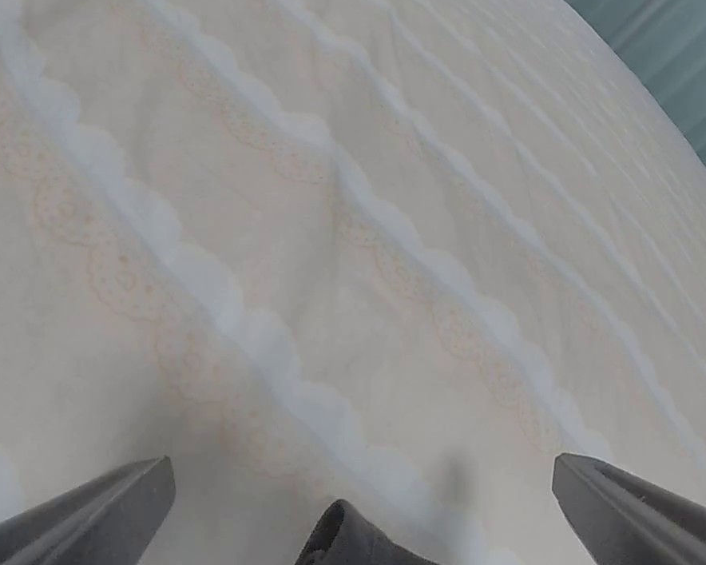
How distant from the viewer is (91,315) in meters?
0.097

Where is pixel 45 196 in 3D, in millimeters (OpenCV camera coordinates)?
(-90, -24, 103)

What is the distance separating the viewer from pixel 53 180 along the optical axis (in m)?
0.106

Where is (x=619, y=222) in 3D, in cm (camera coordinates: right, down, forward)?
(21.2, -4.6, 29.3)

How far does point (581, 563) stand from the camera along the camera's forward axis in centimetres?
13.6

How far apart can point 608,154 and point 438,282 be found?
0.322 metres

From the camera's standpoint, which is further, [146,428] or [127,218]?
[127,218]

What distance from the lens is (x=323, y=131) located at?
17.2cm

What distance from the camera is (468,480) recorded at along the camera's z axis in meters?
0.130

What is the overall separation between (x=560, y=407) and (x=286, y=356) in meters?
0.125

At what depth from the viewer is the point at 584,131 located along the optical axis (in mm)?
353

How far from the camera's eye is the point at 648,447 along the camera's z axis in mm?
189

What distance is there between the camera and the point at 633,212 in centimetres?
32.3

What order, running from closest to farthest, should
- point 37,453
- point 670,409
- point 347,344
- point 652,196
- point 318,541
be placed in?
point 37,453
point 318,541
point 347,344
point 670,409
point 652,196

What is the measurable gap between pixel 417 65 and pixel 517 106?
0.333ft

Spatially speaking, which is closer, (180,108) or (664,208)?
(180,108)

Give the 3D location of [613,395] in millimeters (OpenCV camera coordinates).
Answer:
(135, 60, 191)

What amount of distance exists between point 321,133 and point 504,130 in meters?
0.153

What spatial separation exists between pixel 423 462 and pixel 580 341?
0.388ft

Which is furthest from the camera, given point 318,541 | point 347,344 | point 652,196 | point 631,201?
point 652,196

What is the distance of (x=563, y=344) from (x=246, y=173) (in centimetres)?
16.1

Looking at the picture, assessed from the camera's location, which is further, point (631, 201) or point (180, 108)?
point (631, 201)

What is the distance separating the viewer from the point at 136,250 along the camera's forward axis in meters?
0.111
